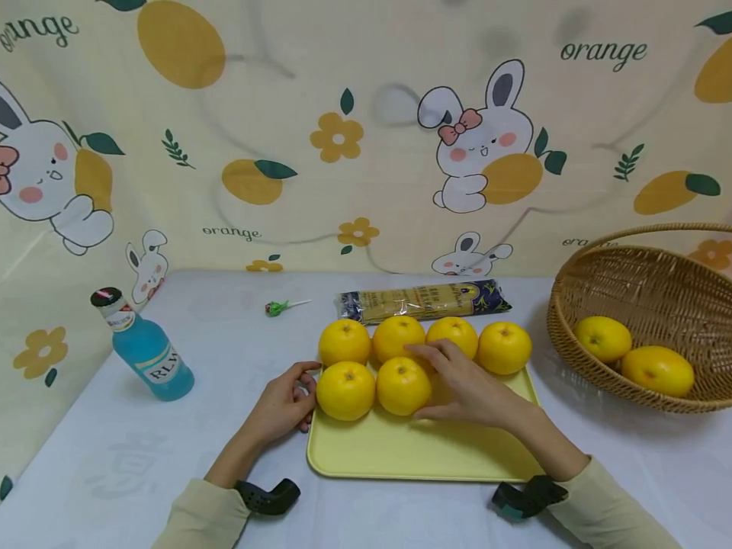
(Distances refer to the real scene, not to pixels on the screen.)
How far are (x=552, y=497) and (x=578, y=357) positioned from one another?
6.99 inches

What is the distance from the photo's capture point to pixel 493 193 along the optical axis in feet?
1.769

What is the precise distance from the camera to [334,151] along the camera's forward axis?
49.8cm

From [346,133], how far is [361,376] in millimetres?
346

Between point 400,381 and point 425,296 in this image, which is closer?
point 400,381

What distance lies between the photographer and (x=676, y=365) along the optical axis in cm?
44.5

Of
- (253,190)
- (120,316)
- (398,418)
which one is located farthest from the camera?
(253,190)

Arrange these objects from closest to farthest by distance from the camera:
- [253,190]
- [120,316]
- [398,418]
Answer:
[120,316], [398,418], [253,190]

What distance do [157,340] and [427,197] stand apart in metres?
0.426

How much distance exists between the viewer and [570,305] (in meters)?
0.593

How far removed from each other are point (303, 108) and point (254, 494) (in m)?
0.488

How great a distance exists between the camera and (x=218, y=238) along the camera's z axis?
0.652 m

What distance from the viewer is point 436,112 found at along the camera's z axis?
0.447 m

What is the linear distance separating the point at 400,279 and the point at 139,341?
0.421 metres

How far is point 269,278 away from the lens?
72.6 centimetres

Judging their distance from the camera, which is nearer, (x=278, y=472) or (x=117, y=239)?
(x=278, y=472)

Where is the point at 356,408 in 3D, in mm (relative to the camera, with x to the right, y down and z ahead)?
(-12, 184, 450)

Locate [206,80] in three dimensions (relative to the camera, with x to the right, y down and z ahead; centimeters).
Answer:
(-18.1, -24.5, 42.0)

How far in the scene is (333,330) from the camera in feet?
1.686

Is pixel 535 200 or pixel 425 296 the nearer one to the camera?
pixel 535 200

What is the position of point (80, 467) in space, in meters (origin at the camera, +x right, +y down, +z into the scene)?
(-0.349, 0.262, 0.458)

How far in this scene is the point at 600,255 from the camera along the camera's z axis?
0.587m

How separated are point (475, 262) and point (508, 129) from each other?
29.0 cm
